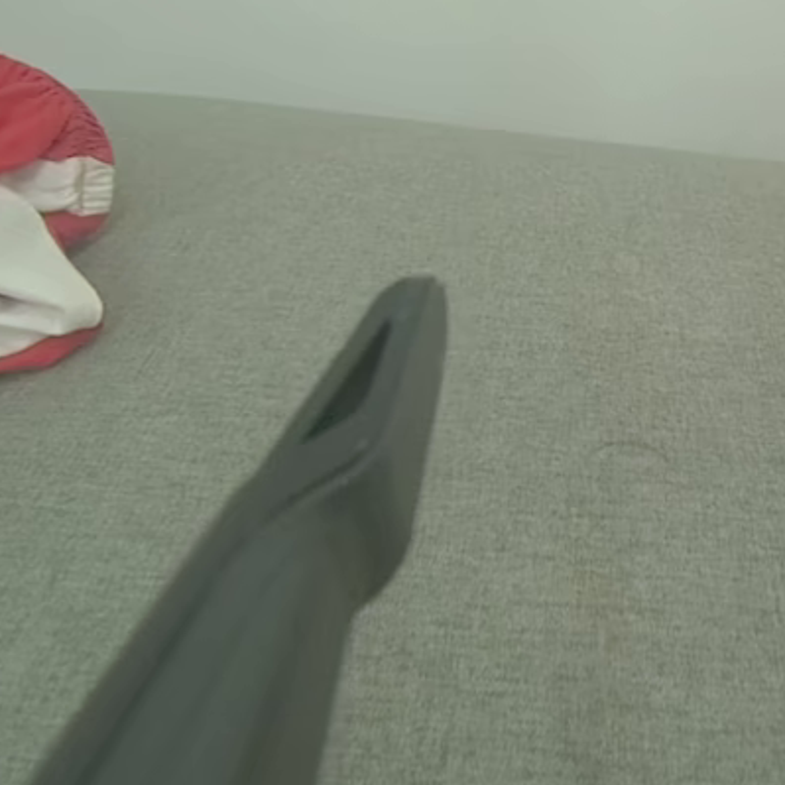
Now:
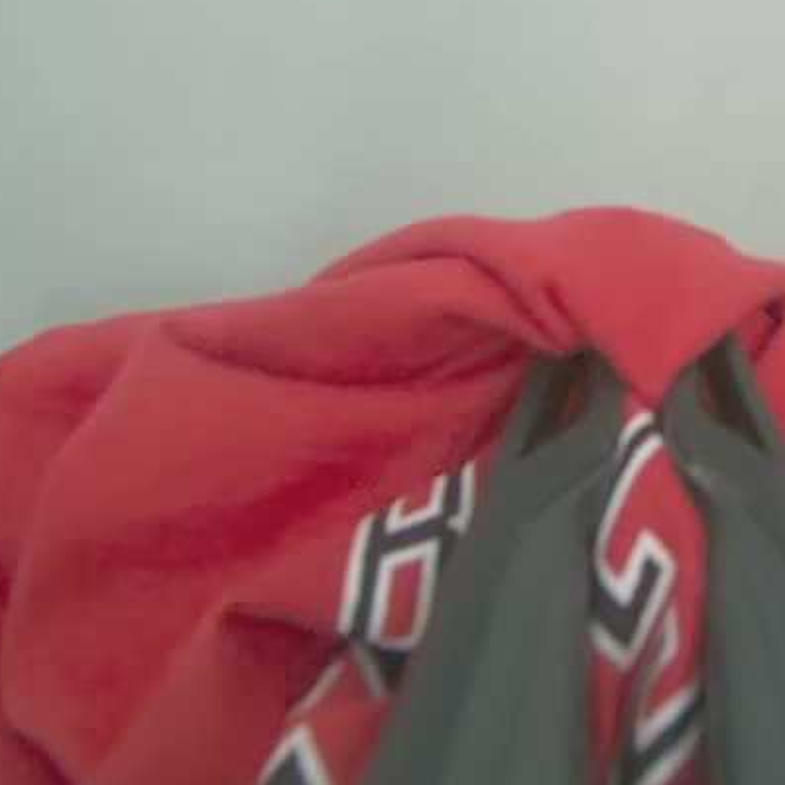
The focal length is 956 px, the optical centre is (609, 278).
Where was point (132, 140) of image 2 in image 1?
out of view
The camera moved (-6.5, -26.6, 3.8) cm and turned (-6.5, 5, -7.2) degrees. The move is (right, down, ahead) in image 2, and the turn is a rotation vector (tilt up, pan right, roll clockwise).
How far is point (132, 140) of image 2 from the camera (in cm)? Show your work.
Same point in image 1: out of view, so can't triangulate
Depth by eye ~ 48.8 cm
